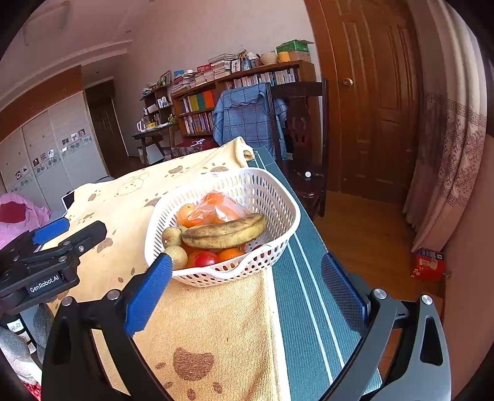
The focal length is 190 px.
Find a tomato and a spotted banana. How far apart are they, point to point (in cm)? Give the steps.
Tomato: pixel (206, 258), depth ≈ 17.6 cm
Spotted banana: pixel (224, 233), depth ≈ 18.9 cm
Difference in the image plane ≈ 2.9 cm
Depth difference = 18.9 - 17.6 = 1.3 cm
Straight-line distance = √(difference in the image plane² + depth difference²) = √(2.9² + 1.3²) = 3.2 cm
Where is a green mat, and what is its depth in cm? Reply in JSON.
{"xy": [306, 296], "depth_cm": 17.9}
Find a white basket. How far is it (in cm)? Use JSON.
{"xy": [279, 197], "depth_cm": 22.3}
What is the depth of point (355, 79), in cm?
95.1
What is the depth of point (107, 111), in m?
3.917
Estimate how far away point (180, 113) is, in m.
2.014
